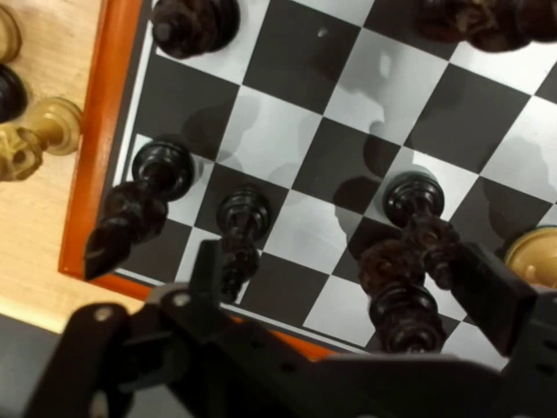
Q: Depth of pixel [32, 231] minus depth of pixel [169, 45] in cm? Format: JSON
A: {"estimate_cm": 13.6}
Q: How far back is pixel [543, 255] relative to pixel [539, 17], as seen by the camera in cm? Format: JSON
A: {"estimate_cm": 10.5}
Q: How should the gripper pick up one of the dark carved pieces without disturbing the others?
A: Close gently around its upper part and lift it straight up before moving sideways, so it doesn't knock its neighbours.
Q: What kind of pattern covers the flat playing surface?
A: It has a checkered pattern of alternating dark and light squares.
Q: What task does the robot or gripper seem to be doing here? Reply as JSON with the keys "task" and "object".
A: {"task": "picking up or moving a piece", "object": "dark chess piece"}
Q: Between pixel [335, 57] and the chessboard at [306, 234], which is at greater depth? Format: JSON
A: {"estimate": "chessboard at [306, 234]"}
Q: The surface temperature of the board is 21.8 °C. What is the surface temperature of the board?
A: 21.8 °C
